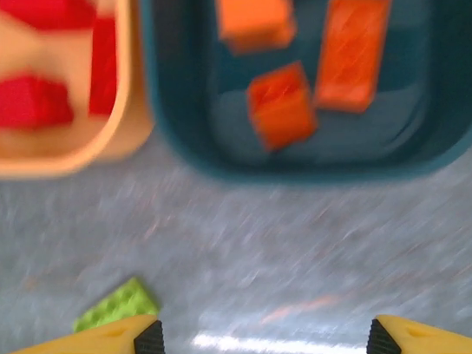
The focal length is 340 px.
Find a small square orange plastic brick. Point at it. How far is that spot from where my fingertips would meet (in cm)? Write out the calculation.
Where the fingertips would meet: pixel (266, 330), depth ≈ 9.3 cm
Small square orange plastic brick: pixel (279, 101), depth ≈ 19.5 cm
Ahead = object depth - fingertip depth = 19.5 - 9.3 = 10.2 cm
Right of the fingertips ≈ 0.8 cm
Down from the fingertips ≈ -9.4 cm
Straight-line distance = √(ahead² + right² + down²) = √(10.2² + 0.8² + (-9.4)²) = 13.9 cm
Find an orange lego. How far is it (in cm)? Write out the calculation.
Location: (357, 25)
Edges: (322, 47), (381, 56)
Size in the image = √((381 - 322)² + (56 - 47)²) = 60 px
True size ≈ 3.4 cm
Distance = focal length · true size / size in the image = 340 · 3.4 / 60 = 19.3 cm
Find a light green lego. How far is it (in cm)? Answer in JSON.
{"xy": [128, 301], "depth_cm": 24.3}
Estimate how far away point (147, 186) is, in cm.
24.3
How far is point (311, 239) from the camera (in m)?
0.228
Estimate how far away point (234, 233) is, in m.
0.236
